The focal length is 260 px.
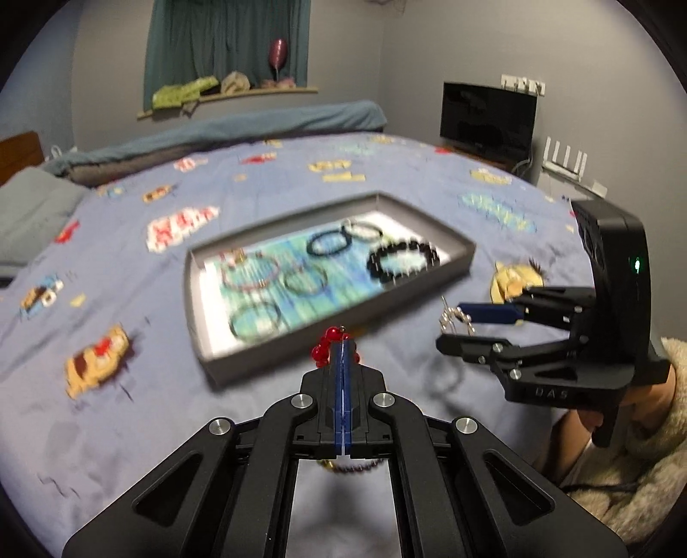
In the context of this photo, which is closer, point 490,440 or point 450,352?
point 490,440

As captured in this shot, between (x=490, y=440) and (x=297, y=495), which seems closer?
(x=490, y=440)

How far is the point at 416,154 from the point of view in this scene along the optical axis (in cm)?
81.6

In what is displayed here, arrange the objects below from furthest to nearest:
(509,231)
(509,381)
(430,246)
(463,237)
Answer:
(509,231) → (430,246) → (463,237) → (509,381)

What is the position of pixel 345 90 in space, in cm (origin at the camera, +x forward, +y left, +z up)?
(206.9, -1.8, 187.8)

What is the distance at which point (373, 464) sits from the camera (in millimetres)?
159

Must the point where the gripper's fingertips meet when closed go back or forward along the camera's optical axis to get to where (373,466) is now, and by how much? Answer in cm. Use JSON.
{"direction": "forward", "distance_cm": 2.7}

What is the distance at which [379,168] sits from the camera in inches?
25.50

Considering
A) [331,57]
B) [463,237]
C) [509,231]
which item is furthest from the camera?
[331,57]

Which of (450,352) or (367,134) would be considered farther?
(367,134)

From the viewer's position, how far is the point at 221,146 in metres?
0.99

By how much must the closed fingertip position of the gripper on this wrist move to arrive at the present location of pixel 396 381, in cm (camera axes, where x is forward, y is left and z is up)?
(7.6, -4.4, -4.7)

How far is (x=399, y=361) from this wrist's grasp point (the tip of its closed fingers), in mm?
105

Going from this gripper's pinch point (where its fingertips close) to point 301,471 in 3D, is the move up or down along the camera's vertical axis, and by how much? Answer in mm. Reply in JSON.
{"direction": "down", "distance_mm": 96}

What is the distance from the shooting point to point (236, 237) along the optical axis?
317 mm

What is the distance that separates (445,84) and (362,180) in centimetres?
155.2

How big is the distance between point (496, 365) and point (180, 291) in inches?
12.36

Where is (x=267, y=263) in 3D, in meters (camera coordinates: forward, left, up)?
(0.309, 0.091, 0.025)

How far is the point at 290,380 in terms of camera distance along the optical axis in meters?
0.19

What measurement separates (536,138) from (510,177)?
838 millimetres

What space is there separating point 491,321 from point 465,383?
0.204 feet

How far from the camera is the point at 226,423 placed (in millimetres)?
65

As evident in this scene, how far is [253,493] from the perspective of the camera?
0.04 m

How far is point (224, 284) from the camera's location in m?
0.28

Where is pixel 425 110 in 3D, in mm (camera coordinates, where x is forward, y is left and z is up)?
(1782, -684, 1447)

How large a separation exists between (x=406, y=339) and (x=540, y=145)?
160.8 cm

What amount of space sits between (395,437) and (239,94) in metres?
2.48
